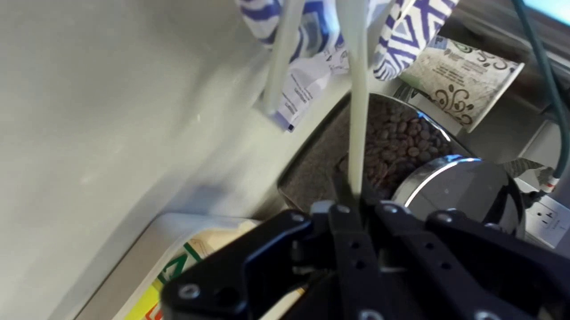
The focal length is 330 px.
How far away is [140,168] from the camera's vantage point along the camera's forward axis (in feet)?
0.526

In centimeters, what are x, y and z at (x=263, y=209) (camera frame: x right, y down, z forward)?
(-2.5, 5.1, 34.3)

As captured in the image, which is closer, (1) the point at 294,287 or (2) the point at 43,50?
(2) the point at 43,50

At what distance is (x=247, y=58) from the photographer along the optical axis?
0.172m

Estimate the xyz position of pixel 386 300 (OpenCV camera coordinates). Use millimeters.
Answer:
(22, 31, 74)

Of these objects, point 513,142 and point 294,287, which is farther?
point 513,142

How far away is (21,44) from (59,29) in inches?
0.43

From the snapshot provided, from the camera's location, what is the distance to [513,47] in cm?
37.2

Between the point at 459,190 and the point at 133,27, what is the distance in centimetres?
24.5

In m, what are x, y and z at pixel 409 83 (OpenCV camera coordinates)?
(0.150, -0.096, 0.401)

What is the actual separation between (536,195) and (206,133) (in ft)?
1.705

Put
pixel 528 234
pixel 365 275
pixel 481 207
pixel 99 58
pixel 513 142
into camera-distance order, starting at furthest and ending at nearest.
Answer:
pixel 513 142
pixel 528 234
pixel 481 207
pixel 99 58
pixel 365 275

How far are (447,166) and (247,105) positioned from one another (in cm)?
15.3

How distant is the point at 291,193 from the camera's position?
304 mm

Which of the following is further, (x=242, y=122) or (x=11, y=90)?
(x=242, y=122)

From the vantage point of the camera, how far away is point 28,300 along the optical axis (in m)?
0.156

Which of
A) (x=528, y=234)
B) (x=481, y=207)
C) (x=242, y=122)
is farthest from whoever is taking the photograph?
(x=528, y=234)

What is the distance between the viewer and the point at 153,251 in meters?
0.174

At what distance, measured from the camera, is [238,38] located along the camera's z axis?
0.158 meters

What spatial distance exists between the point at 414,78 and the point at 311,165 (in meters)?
0.187

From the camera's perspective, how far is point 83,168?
0.441 feet

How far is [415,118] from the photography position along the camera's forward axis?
271 millimetres
